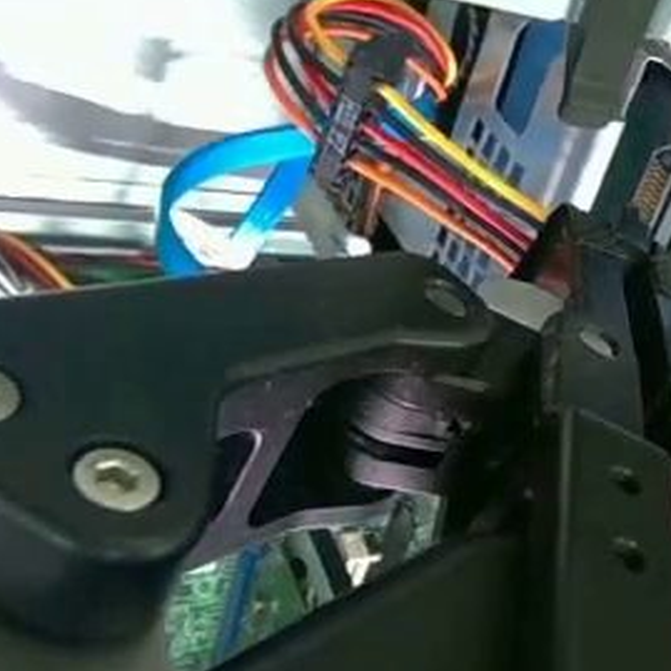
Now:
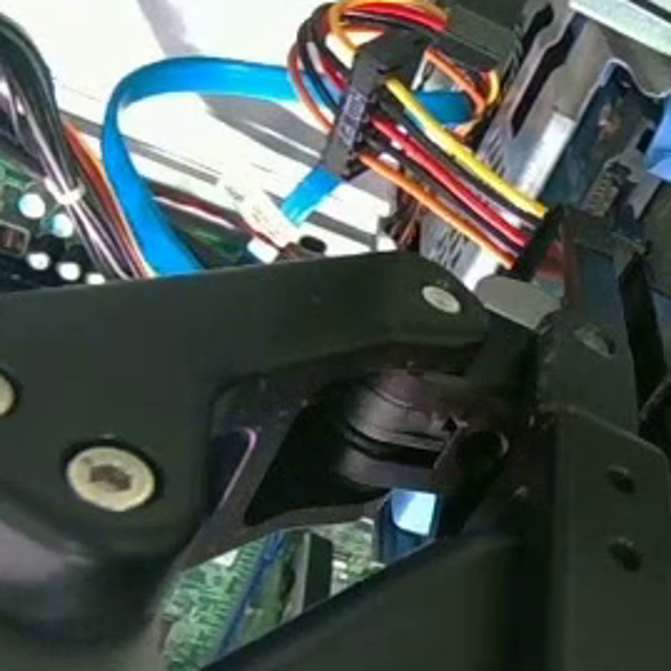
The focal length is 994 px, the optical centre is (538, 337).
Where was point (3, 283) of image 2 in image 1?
out of view
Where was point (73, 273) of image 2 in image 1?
out of view
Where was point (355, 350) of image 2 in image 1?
on the gripper
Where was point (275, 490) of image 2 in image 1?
on the gripper
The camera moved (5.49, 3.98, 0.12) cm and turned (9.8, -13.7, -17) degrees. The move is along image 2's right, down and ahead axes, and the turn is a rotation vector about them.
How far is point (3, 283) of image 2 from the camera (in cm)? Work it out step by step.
Match in image 1: out of view, so can't triangulate
Estimated depth ≈ 30.2 cm
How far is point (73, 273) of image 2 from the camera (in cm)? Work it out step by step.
Match in image 1: out of view, so can't triangulate
Estimated depth ≈ 30.4 cm
